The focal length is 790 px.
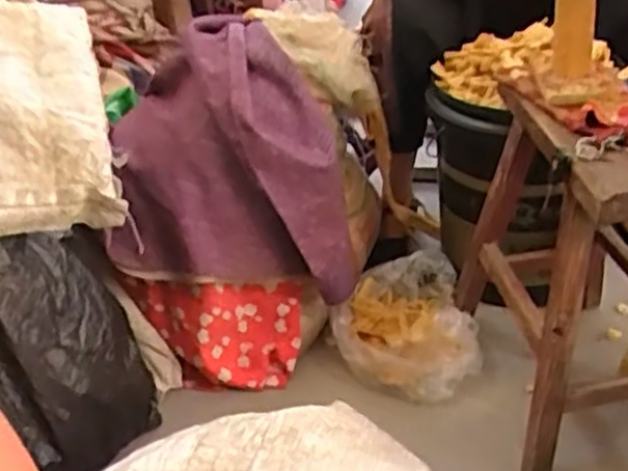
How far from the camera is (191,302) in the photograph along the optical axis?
1.226 m

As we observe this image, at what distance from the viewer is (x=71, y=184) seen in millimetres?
880

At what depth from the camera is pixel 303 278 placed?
1258 mm

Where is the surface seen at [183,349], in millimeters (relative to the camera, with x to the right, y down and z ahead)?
(-209, 182, 1261)

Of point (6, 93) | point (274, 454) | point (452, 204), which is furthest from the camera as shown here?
point (452, 204)

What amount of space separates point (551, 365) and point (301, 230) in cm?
41.0

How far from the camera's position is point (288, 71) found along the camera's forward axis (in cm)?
115.2

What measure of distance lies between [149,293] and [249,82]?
0.376 m

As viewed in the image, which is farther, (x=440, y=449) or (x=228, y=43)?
(x=228, y=43)

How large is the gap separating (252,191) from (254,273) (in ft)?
0.483

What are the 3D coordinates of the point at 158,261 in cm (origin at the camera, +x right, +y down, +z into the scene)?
(-23.5, 4.0, 119.6)

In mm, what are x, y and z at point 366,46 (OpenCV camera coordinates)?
(87, -309, 1302)

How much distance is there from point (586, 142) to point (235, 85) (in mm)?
527

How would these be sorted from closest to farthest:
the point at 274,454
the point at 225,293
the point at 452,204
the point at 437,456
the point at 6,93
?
the point at 274,454 → the point at 6,93 → the point at 437,456 → the point at 225,293 → the point at 452,204

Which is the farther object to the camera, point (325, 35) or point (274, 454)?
point (325, 35)

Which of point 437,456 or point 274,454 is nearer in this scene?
point 274,454

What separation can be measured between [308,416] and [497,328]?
2.001ft

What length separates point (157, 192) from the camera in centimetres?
117.2

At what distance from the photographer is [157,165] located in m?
1.169

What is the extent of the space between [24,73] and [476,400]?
0.764 metres

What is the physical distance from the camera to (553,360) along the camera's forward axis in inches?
38.58

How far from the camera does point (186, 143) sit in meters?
1.155

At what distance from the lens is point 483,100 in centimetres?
123.5
